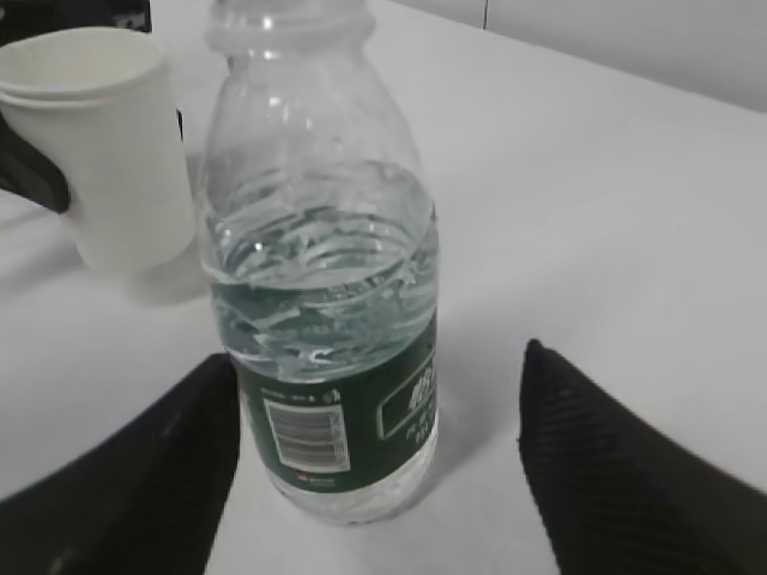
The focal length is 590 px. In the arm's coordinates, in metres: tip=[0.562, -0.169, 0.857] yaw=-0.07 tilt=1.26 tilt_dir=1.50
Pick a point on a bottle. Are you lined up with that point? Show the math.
Bottle: at (324, 312)
Where the gripper would land if lowered vertically: (374, 571)
Error right in the picture ≈ -0.014 m
Error up in the picture ≈ 0.024 m
Picture right, in the arm's axes = (cos(yaw), sin(yaw)) = (cos(-0.07), sin(-0.07)) = (0.998, -0.070)
Picture up, in the arm's axes = (-sin(yaw), cos(yaw)) = (0.070, 0.998)
Move = error right × picture right + error up × picture up = -0.014 × (0.998, -0.070) + 0.024 × (0.070, 0.998) = (-0.012, 0.025) m
Target = tip + move = (0.562, -0.169) + (-0.012, 0.025) = (0.550, -0.144) m
Distance to move = √((-0.012)² + 0.025²) = 0.028 m
Lined up (within 0.02 m)? 0.028 ≥ 0.02, so no
